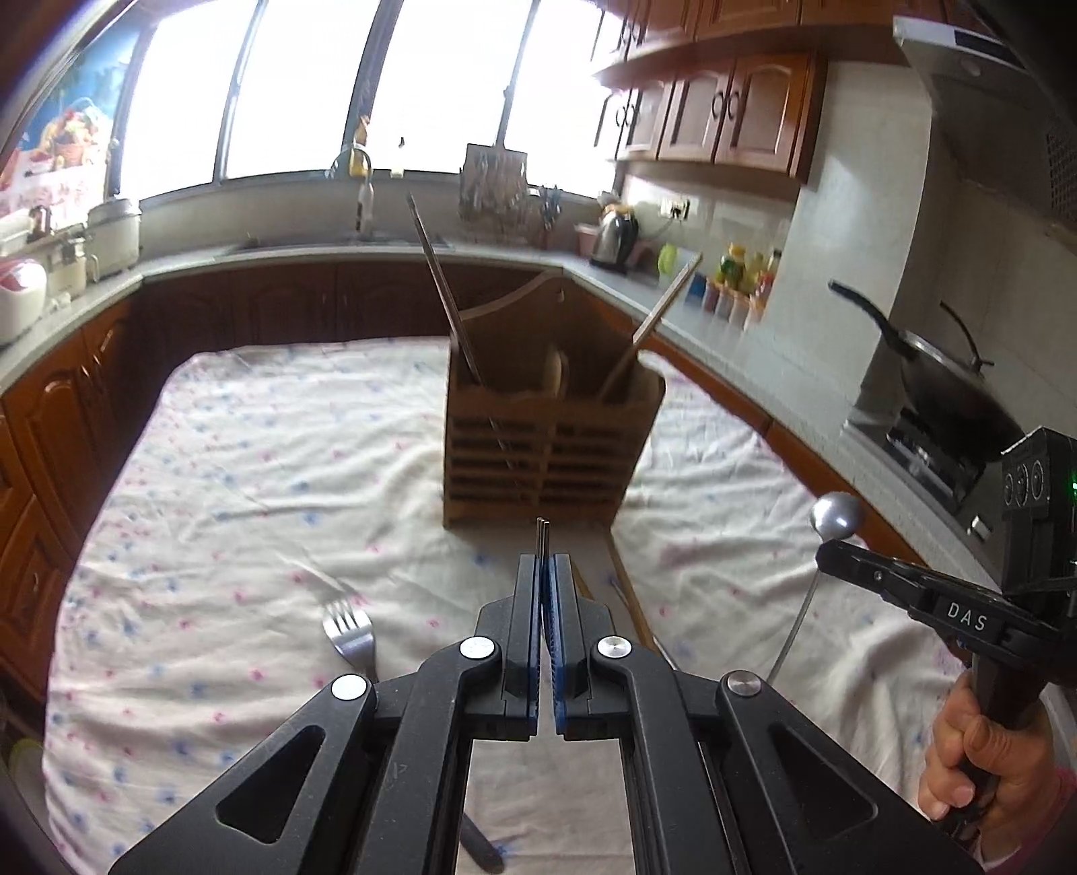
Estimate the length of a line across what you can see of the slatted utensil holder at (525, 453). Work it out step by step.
Real span ≈ 20.6 cm
Opposite edges: (552, 521), (557, 278)
Span in the image = √((557 - 552)² + (521 - 278)²) = 243 px
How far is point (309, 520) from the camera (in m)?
0.32
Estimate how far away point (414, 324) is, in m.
1.31
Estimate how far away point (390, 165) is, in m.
1.41
